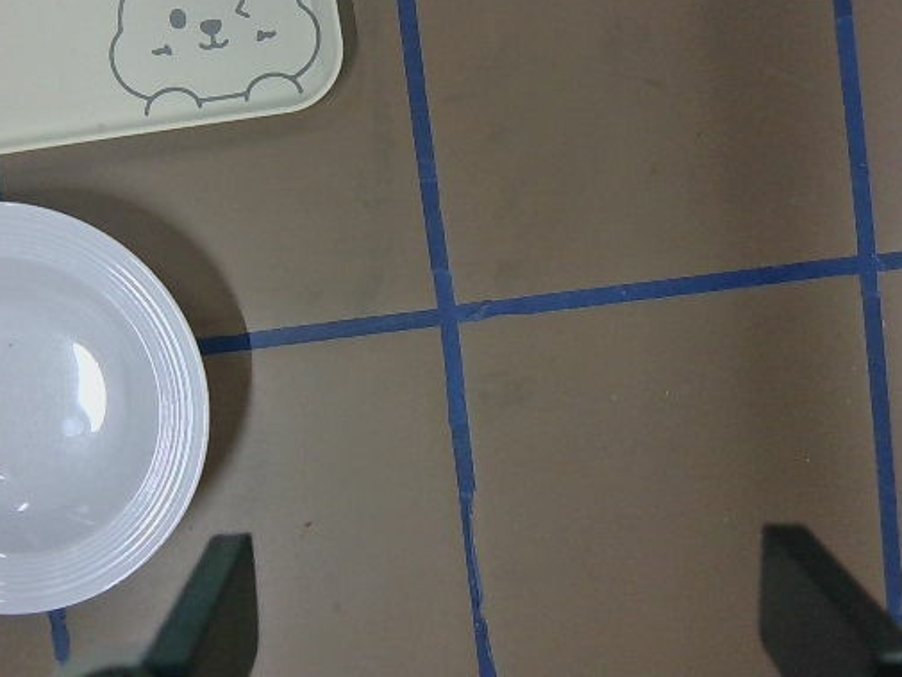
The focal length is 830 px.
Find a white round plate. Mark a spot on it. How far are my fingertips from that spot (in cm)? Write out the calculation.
Where the fingertips would meet: at (502, 547), depth ≈ 16.0 cm
White round plate: at (38, 386), depth ≈ 47.0 cm
Ahead = object depth - fingertip depth = 47.0 - 16.0 = 31.0 cm
Right of the fingertips ≈ -24.0 cm
Down from the fingertips ≈ 2.1 cm
Straight-line distance = sqrt(ahead^2 + right^2 + down^2) = sqrt(31.0^2 + (-24.0)^2 + 2.1^2) = 39.3 cm
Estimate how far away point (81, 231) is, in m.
0.436
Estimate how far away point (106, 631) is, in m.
0.490
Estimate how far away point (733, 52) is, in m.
0.459
